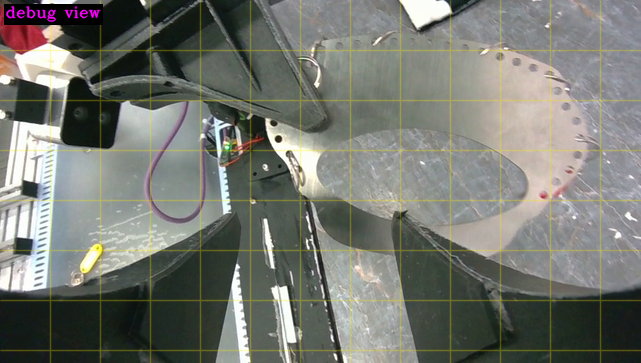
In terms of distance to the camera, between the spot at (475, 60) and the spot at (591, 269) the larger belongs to the spot at (591, 269).
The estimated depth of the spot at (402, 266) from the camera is 13.2 cm.
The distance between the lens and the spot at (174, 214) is 50.9 cm.
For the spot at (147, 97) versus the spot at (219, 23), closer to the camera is the spot at (219, 23).
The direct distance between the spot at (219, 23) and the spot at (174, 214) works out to 41.5 cm.
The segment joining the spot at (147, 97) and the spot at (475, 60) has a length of 18.4 cm.
